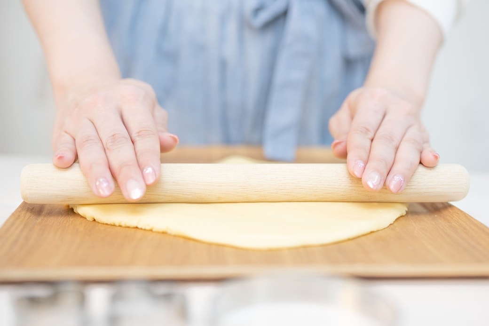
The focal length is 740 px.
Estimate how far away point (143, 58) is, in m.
0.770
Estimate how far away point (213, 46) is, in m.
0.765
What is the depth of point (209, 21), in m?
0.761
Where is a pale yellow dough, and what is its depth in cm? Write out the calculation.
Position in the image: (250, 219)
Endpoints: (74, 209), (402, 214)
Size in the image = √((402 - 74)² + (214 - 209)²) = 328 px
Actual size ≈ 23.1 cm
Depth = focal length · actual size / size in the image = 740 · 23.1 / 328 = 52.1 cm
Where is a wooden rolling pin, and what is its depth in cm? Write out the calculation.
Position in the image: (246, 184)
Endpoints: (20, 184), (465, 184)
Size in the image = 465 - 20 = 445 px
Actual size ≈ 33.5 cm
Depth = focal length · actual size / size in the image = 740 · 33.5 / 445 = 55.7 cm
